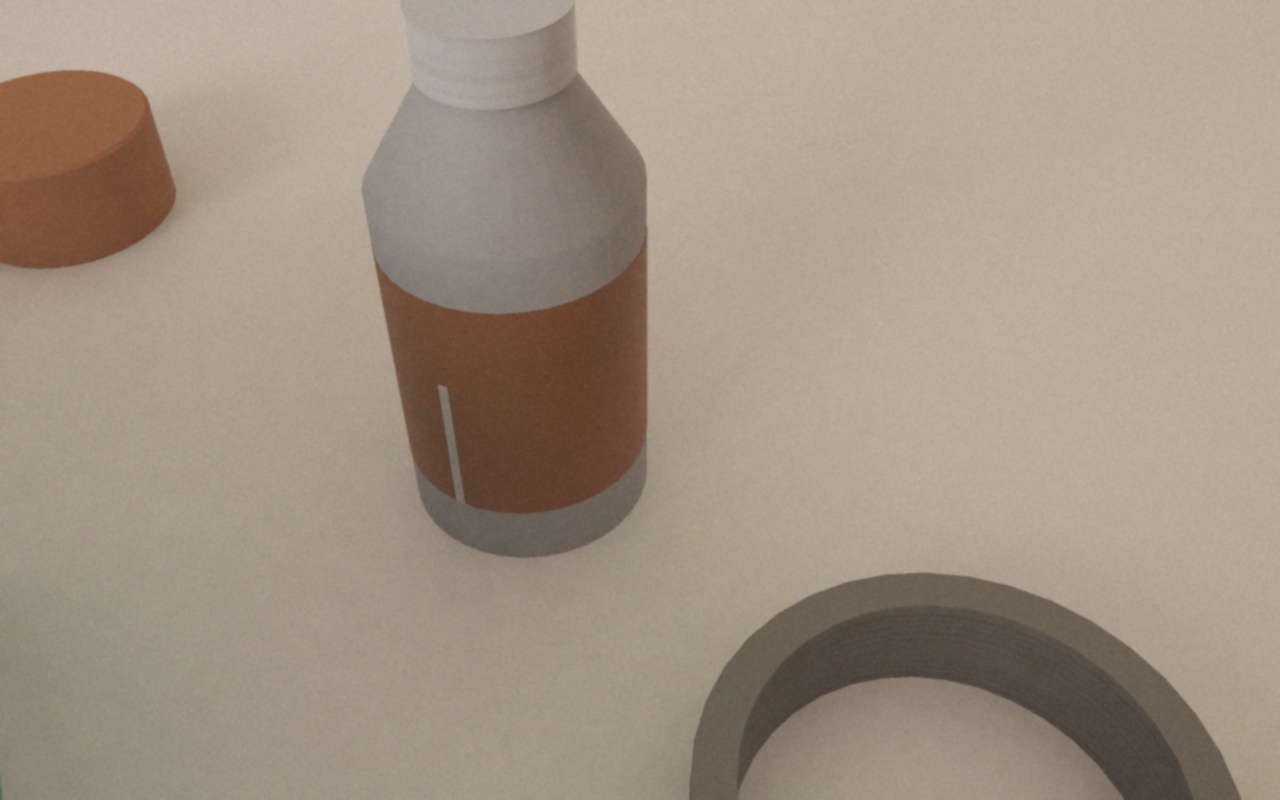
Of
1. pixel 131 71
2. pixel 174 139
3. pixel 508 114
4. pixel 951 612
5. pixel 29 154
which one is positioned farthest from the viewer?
pixel 131 71

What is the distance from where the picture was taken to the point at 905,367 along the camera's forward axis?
31.9 centimetres

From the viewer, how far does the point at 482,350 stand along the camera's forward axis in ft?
0.76

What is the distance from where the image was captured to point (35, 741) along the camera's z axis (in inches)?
9.49

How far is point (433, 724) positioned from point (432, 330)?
7.8 centimetres

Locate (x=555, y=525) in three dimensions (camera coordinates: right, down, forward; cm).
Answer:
(-1.8, 2.7, 26.8)

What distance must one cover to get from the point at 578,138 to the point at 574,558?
98 mm

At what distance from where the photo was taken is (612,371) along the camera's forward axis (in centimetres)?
24.7

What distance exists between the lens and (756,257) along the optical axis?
353 mm

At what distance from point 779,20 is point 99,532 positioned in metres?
0.30

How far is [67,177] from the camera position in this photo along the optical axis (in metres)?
0.33

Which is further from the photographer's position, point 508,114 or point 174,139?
point 174,139

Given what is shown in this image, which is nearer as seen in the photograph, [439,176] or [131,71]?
[439,176]

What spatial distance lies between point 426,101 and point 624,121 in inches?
7.80

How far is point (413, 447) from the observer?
0.27m

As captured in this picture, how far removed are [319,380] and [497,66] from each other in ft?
0.45

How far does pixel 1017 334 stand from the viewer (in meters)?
0.33

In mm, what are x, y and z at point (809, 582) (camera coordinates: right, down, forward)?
(37, 40, 268)

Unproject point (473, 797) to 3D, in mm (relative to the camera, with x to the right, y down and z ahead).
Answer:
(-31, 75, 232)

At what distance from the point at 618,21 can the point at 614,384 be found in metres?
0.25

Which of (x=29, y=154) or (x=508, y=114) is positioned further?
(x=29, y=154)

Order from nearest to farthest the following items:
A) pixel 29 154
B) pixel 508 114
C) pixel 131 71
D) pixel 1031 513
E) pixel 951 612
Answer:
pixel 508 114 < pixel 951 612 < pixel 1031 513 < pixel 29 154 < pixel 131 71

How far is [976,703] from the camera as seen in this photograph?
0.25 metres
